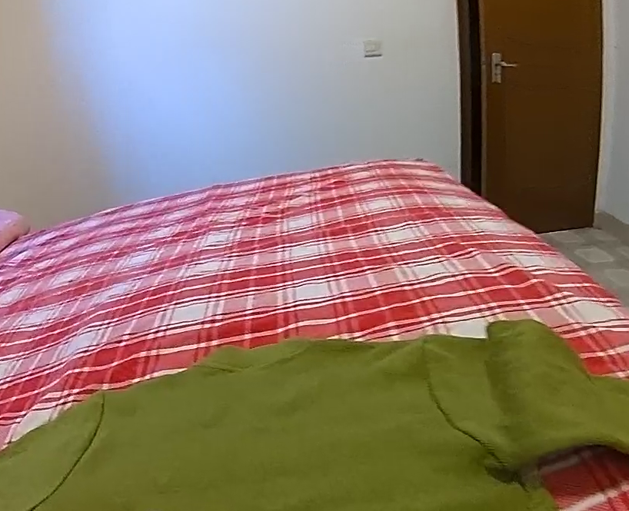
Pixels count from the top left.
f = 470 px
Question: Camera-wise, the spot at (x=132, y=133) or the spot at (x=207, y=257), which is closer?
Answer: The spot at (x=207, y=257)

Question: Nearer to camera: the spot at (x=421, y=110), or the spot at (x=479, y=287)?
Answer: The spot at (x=479, y=287)

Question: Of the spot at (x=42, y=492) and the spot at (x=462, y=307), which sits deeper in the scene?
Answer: The spot at (x=462, y=307)

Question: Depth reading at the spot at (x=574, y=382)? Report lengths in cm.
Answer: 31.6 centimeters

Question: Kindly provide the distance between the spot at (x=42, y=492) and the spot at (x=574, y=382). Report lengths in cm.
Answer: 44.9 centimeters

